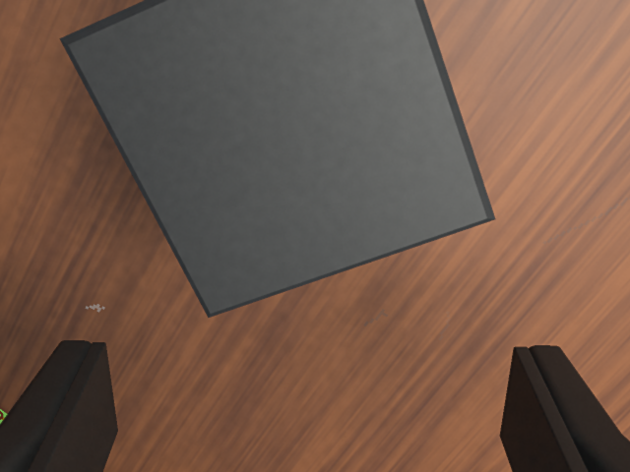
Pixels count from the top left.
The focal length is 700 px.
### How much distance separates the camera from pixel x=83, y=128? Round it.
Around 14 centimetres.

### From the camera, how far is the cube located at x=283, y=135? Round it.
9 centimetres.

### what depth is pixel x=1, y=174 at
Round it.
14 centimetres, roughly.

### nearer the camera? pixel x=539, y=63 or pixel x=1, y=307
It looks like pixel x=539, y=63 is nearer.

